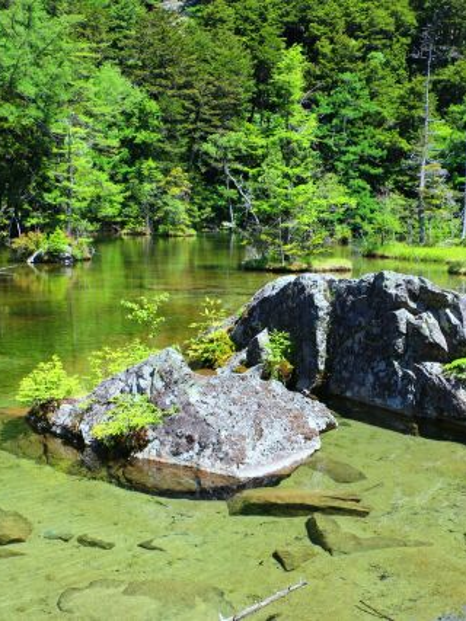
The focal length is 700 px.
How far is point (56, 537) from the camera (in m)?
6.54
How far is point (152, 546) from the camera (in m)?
6.36
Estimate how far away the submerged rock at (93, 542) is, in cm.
642.6
